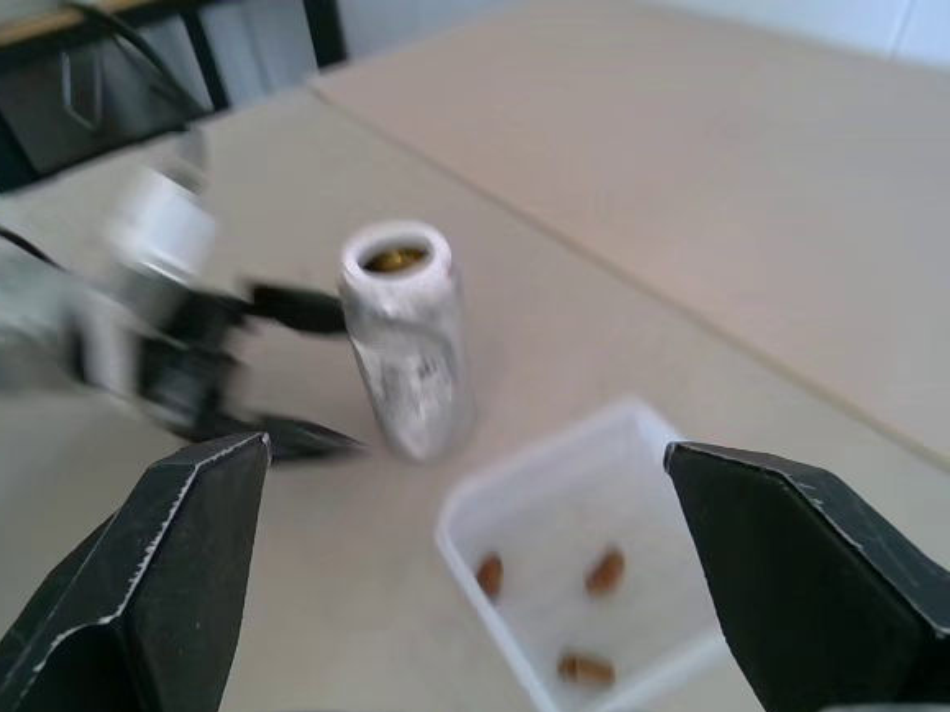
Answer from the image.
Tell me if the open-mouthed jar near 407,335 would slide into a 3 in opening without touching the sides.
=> Yes.
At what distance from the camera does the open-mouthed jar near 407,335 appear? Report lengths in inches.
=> The open-mouthed jar near 407,335 lies at roughly 10.6 in from the camera.
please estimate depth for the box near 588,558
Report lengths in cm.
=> The box near 588,558 lies at roughly 27.6 cm from the camera.
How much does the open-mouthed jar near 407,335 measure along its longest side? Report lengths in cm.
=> Along its longest axis, the open-mouthed jar near 407,335 measures 11.5 cm.
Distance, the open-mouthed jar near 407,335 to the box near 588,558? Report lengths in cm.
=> As the crow flies, the open-mouthed jar near 407,335 to the box near 588,558 is 12.1 cm.
